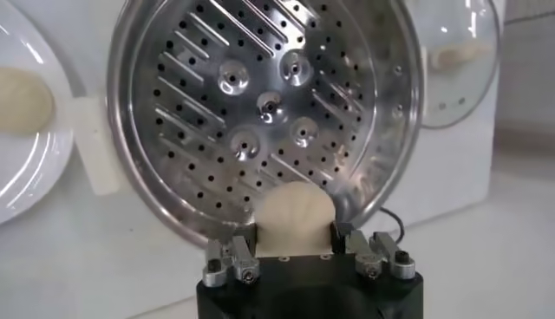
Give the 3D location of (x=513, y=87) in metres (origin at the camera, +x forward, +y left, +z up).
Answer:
(0.868, -0.719, 0.236)

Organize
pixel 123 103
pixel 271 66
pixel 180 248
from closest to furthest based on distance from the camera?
pixel 123 103 → pixel 271 66 → pixel 180 248

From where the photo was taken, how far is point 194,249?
1.631 ft

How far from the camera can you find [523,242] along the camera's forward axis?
1.790 feet

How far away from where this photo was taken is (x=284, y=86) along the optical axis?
32.5cm

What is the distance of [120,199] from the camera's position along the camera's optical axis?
435 mm

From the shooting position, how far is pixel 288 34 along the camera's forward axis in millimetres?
311

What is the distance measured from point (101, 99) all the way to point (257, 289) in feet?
0.635

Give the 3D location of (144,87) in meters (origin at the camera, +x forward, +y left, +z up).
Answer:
(0.275, 0.131, 0.074)

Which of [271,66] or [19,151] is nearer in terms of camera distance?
[271,66]

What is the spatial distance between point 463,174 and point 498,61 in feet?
0.826

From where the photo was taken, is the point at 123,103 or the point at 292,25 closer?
the point at 123,103

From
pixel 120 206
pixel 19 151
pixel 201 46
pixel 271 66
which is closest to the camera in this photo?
pixel 201 46

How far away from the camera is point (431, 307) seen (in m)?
0.424

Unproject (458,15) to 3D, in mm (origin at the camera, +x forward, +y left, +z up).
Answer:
(538, -340, 285)

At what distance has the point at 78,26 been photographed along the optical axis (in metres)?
0.364

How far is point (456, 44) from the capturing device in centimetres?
55.4

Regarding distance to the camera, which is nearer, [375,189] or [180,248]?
[375,189]

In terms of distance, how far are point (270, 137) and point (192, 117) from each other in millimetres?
91

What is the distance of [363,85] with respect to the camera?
0.357 metres

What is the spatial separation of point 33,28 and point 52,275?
0.345m

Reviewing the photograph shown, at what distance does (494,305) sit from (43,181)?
66.0 cm

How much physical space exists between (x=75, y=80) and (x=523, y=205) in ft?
2.999
